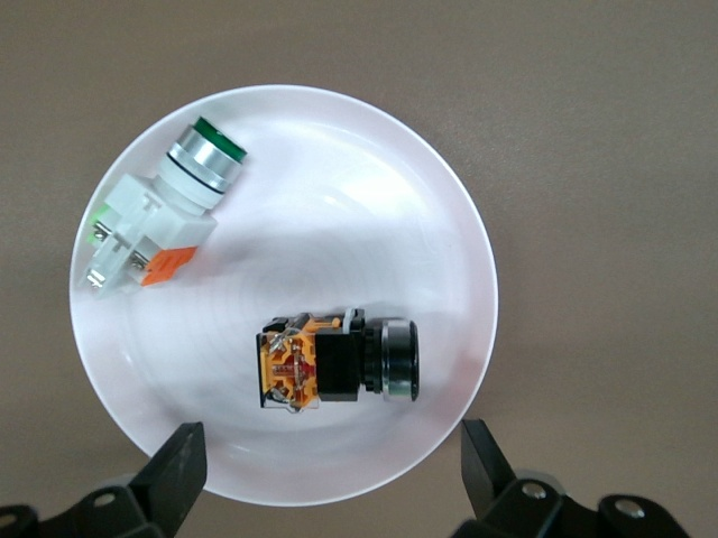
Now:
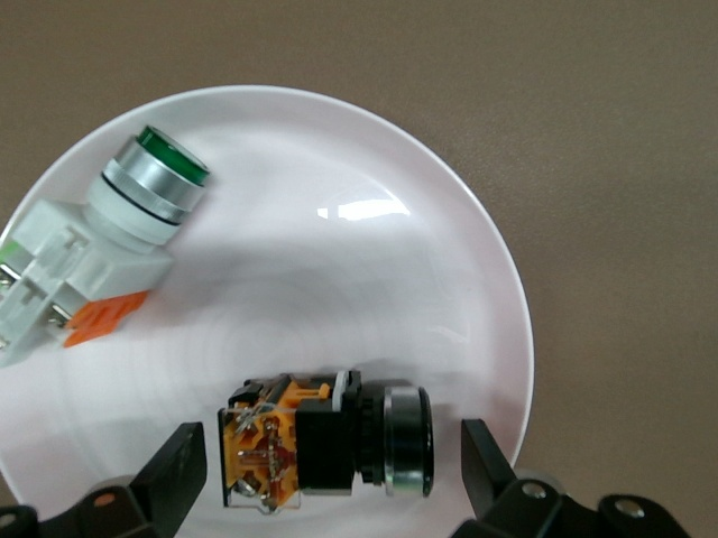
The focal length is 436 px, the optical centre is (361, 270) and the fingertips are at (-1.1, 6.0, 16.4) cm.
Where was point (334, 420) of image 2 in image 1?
[344, 341]
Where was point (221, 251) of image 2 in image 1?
[254, 216]
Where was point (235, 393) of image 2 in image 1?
[267, 325]
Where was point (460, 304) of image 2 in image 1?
[443, 258]
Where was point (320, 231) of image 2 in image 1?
[333, 200]
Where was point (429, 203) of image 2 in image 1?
[418, 178]
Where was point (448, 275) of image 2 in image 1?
[433, 234]
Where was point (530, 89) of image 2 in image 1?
[500, 84]
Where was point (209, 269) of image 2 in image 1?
[244, 230]
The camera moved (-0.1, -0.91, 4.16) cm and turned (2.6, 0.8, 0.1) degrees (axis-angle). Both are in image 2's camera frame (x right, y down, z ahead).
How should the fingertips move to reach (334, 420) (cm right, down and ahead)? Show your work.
Match in image 1: (344, 341)
Lens distortion: small
Corrected for the turn = (344, 341) rotated by (-2.6, -0.8, -0.1) degrees = (338, 362)
Parallax in y = 362 − 420 = -58 px
Pixels from centre = 362 − 270 = 92 px
Depth = (focal length × move down − pixels from centre × move ahead) ÷ parallax = (436 × (-0.91) − 92 × 4.16) ÷ (-58) = (-396.76 − 382.72) ÷ (-58) = -779.48 ÷ (-58) = 13.4 cm
Right of the camera = (x − centre x) × depth ÷ focal length = (334 − 361) × 13.4 ÷ 436 = -0.8 cm
Down from the camera = (y − centre y) × depth ÷ focal length = (420 − 270) × 13.4 ÷ 436 = 4.6 cm
From the fingertips = (right, down, depth) − fingertips = (-0.8, 4.6, 13.4) − (-1.1, 6.0, 16.4) = (0.3, -1.4, -3.0) cm
Would closing now pinch that exact spot? maybe
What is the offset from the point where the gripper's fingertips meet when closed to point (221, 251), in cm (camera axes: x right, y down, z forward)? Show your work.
Match in image 1: (254, 216)
Lens distortion: small
Corrected for the turn = (254, 216) rotated by (-2.6, -0.8, -0.1) degrees = (248, 236)
Parallax in x = 248 − 221 = 27 px
Pixels from centre = 248 − 361 = -113 px
Depth = (focal length × move right − pixels from centre × move ahead) ÷ parallax = (436 × (-0.1) − (-113) × 4.16) ÷ 27 = (-43.6 − (-470.08)) ÷ 27 = 426.48 ÷ 27 = 15.8 cm
Right of the camera = (x − centre x) × depth ÷ focal length = (221 − 361) × 15.8 ÷ 436 = -5.1 cm
Down from the camera = (y − centre y) × depth ÷ focal length = (251 − 270) × 15.8 ÷ 436 = -0.7 cm
From the fingertips = (right, down, depth) − fingertips = (-5.1, -0.7, 15.8) − (-1.1, 6.0, 16.4) = (-4.0, -6.7, -0.6) cm
Would closing now pinch that exact spot? no
